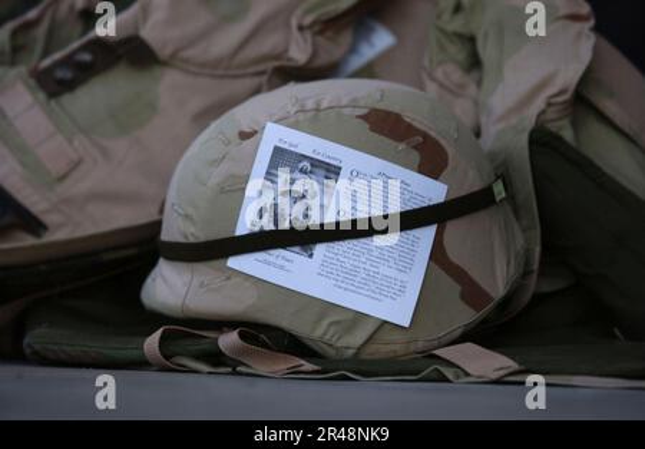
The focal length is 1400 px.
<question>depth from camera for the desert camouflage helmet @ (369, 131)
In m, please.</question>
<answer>1.007</answer>
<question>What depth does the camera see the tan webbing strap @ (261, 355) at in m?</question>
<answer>0.972</answer>
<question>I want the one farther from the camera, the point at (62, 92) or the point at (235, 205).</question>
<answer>point at (62, 92)</answer>
